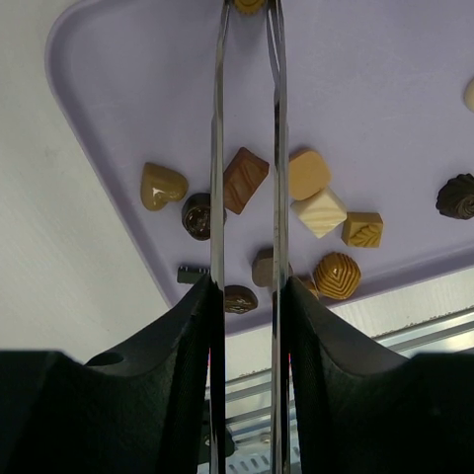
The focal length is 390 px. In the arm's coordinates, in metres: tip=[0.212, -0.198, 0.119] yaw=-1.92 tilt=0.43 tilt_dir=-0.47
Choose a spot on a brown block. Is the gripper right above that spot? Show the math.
Brown block: at (362, 227)
Spot straight below the gripper: (241, 201)
Gap right in the image ≈ 0.077 m
Gap up in the image ≈ -0.020 m
Image right, in the arm's axes = (cos(yaw), sin(yaw)) = (cos(-1.92), sin(-1.92)) = (-0.342, -0.940)
Image up, in the arm's axes = (-sin(yaw), cos(yaw)) = (0.940, -0.342)
Move = gap right * image right + gap up * image up = 0.077 * (-0.342, -0.940) + (-0.020) * (0.940, -0.342) = (-0.045, -0.066) m
New position = tip + move = (0.212, -0.198) + (-0.045, -0.066) = (0.167, -0.264) m
Distance to move = sqrt((-0.045)^2 + (-0.066)^2) = 0.080 m
Lined up (within 0.02 m)? 0.080 >= 0.02, so no
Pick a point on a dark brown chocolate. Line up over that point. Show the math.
Dark brown chocolate: at (196, 209)
Spot straight below the gripper: (241, 201)
Gap right in the image ≈ -0.027 m
Gap up in the image ≈ -0.005 m
Image right, in the arm's axes = (cos(yaw), sin(yaw)) = (cos(-1.92), sin(-1.92)) = (-0.342, -0.940)
Image up, in the arm's axes = (-sin(yaw), cos(yaw)) = (0.940, -0.342)
Move = gap right * image right + gap up * image up = -0.027 * (-0.342, -0.940) + (-0.005) * (0.940, -0.342) = (0.005, 0.027) m
New position = tip + move = (0.212, -0.198) + (0.005, 0.027) = (0.217, -0.171) m
Distance to move = sqrt(0.005^2 + 0.027^2) = 0.027 m
Already lined up (within 0.02 m)? 0.027 >= 0.02, so no
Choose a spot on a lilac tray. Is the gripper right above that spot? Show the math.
Lilac tray: at (380, 69)
Spot straight below the gripper: (241, 201)
Gap right in the image ≈ 0.079 m
Gap up in the image ≈ 0.073 m
Image right, in the arm's axes = (cos(yaw), sin(yaw)) = (cos(-1.92), sin(-1.92)) = (-0.342, -0.940)
Image up, in the arm's axes = (-sin(yaw), cos(yaw)) = (0.940, -0.342)
Move = gap right * image right + gap up * image up = 0.079 * (-0.342, -0.940) + 0.073 * (0.940, -0.342) = (0.042, -0.099) m
New position = tip + move = (0.212, -0.198) + (0.042, -0.099) = (0.254, -0.297) m
Distance to move = sqrt(0.042^2 + (-0.099)^2) = 0.108 m
Lined up (within 0.02 m)? 0.108 >= 0.02, so no
